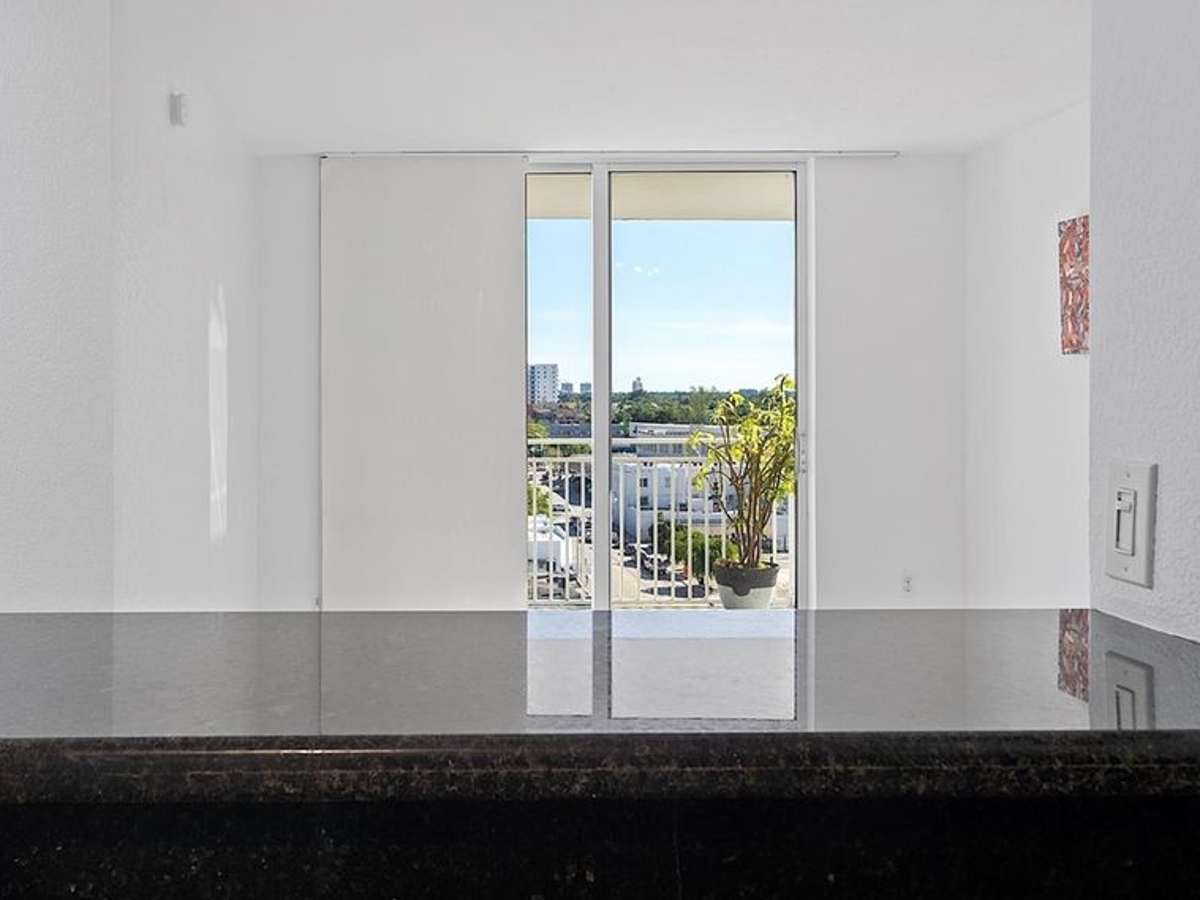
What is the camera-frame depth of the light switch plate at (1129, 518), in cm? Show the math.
Edges: (1132, 463), (1128, 584)
Real span parallel to the image plane ≈ 12.9 cm
Span in pixels = sqrt((1132 - 1128)^2 + (584 - 463)^2) = 121 px
Focal length ≈ 1100 px
Distance = focal length * real span / span in pixels = 1100 * 12.9 / 121 = 117.3 cm
